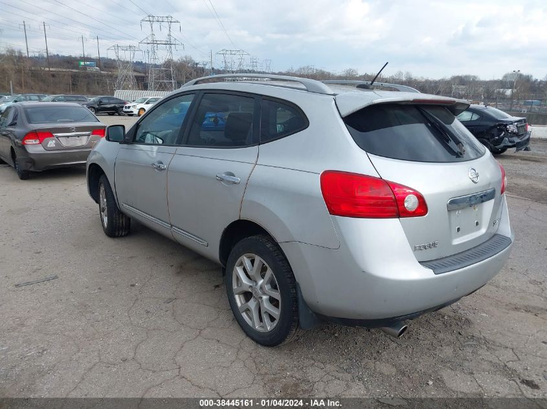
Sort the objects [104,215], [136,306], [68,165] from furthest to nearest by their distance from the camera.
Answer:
[68,165], [104,215], [136,306]

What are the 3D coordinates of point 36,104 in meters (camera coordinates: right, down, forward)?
(-5.07, -2.15, 9.09)

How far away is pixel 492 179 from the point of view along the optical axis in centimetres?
287

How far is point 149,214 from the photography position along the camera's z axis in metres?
4.16

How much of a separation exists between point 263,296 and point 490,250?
1521 millimetres

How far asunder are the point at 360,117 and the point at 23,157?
25.9ft

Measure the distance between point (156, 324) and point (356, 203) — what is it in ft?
6.25

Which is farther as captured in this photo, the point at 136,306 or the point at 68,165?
the point at 68,165

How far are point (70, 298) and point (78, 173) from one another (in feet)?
21.9

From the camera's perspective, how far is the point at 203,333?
316 cm

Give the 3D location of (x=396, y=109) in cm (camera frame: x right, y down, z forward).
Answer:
(77, -60, 268)

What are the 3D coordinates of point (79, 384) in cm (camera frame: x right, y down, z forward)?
(-118, 110, 259)

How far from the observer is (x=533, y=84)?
36.2 m

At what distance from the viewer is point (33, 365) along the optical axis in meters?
2.78

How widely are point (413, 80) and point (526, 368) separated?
10.3 m

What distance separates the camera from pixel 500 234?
3000mm

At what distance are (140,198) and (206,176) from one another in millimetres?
1305

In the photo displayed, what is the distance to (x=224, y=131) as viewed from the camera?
3287 millimetres

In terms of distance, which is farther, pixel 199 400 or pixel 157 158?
pixel 157 158

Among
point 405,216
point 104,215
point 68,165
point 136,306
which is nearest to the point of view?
point 405,216

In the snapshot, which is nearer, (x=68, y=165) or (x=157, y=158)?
(x=157, y=158)

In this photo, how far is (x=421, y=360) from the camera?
9.33 feet

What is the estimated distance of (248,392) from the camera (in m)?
2.54
